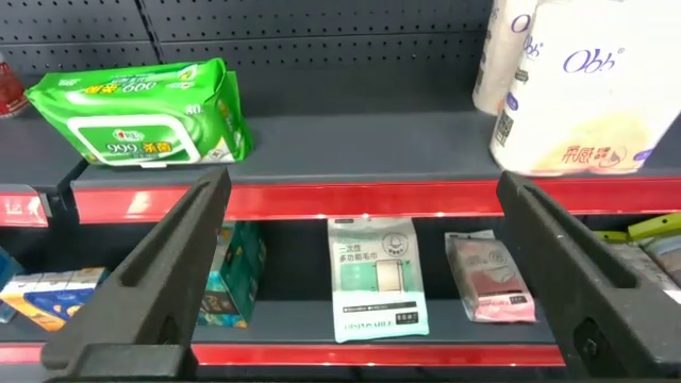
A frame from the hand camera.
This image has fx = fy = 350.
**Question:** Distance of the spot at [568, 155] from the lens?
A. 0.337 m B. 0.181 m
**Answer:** A.

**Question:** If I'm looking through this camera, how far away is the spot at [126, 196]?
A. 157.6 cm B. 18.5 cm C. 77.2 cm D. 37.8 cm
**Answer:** D.

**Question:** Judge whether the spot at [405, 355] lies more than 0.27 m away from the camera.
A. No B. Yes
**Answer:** B.

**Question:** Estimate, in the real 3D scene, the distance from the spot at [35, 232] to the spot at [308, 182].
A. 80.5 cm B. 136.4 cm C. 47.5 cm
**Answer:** A.

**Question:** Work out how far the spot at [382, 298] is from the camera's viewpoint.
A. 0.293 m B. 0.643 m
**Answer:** B.

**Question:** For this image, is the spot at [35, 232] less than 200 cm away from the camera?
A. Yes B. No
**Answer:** A.

